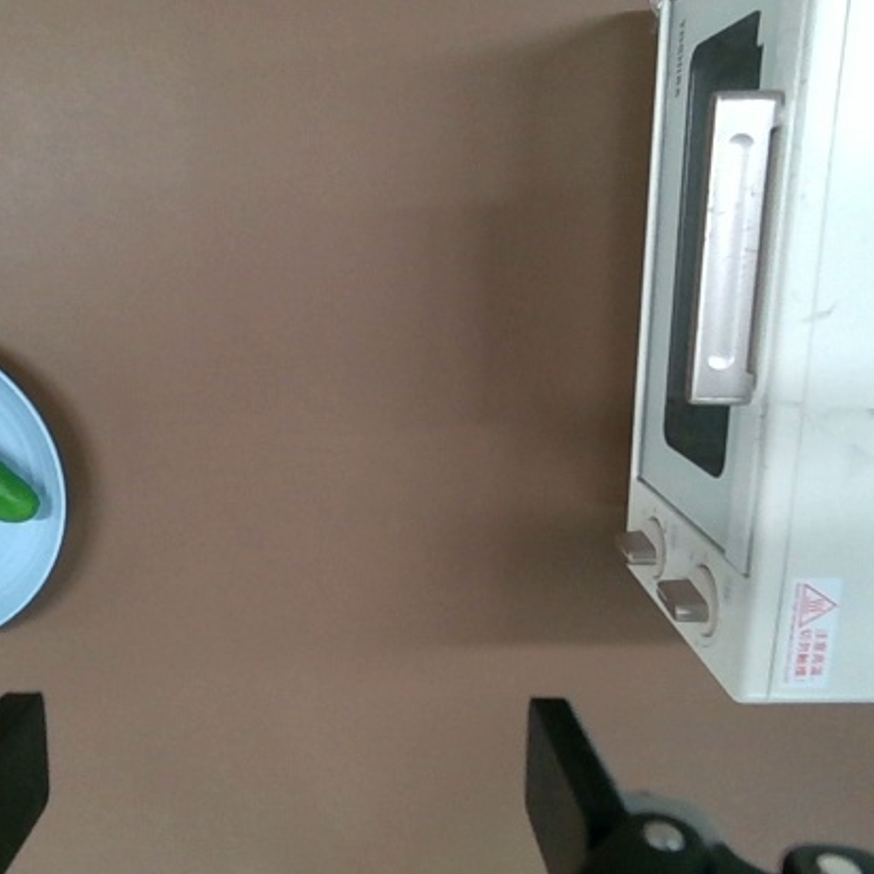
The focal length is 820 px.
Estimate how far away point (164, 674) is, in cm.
59.5
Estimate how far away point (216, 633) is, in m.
0.589
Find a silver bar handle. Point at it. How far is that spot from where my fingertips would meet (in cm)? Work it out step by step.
Where the fingertips would meet: pixel (303, 698), depth ≈ 15.5 cm
Silver bar handle: pixel (741, 115), depth ≈ 33.7 cm
Forward = object depth - fingertip depth = 33.7 - 15.5 = 18.2 cm
Right of the fingertips ≈ 17.1 cm
Down from the fingertips ≈ -18.0 cm
Total distance = √(forward² + right² + down²) = √(18.2² + 17.1² + (-18.0)²) = 30.8 cm
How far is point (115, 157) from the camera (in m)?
0.517
